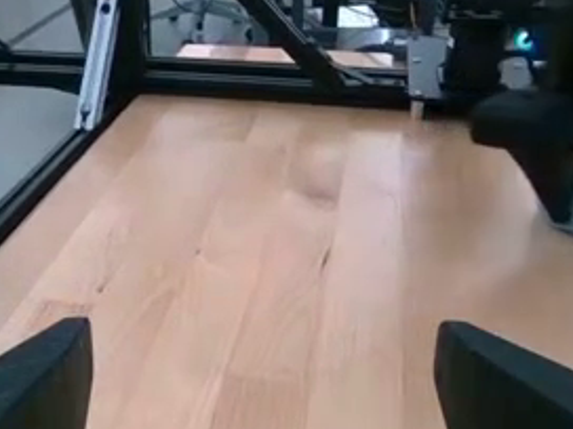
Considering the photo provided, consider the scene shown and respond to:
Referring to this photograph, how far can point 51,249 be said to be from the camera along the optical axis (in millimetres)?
467

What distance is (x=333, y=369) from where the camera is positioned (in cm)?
37.7

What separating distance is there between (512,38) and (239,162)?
0.290 m

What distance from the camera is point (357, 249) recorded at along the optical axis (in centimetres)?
48.3

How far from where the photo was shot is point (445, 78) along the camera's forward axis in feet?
2.340

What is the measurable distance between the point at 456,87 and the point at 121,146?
0.337m

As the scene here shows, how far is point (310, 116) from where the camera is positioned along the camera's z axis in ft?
2.281

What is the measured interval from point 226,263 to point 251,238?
3.8cm

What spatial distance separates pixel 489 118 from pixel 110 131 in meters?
0.357

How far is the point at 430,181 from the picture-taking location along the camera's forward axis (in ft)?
1.894

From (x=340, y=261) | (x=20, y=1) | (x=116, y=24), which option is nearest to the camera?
(x=340, y=261)

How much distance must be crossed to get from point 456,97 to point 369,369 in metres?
0.391

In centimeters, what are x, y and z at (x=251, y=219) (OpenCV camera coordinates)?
(-2.8, 0.4, 51.3)

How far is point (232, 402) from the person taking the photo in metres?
0.350

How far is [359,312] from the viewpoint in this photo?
42.1 cm

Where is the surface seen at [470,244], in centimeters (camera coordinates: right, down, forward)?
(12.7, 2.2, 49.5)

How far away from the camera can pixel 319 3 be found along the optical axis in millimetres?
3420

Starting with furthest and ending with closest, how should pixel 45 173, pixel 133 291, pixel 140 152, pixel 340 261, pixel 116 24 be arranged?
1. pixel 116 24
2. pixel 140 152
3. pixel 45 173
4. pixel 340 261
5. pixel 133 291

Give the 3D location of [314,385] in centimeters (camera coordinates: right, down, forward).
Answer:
(1.4, 9.1, 36.5)

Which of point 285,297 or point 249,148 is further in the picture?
point 249,148

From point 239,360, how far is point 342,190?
22.1 cm

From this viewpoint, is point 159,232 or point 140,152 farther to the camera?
point 140,152

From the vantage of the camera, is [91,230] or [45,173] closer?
[91,230]
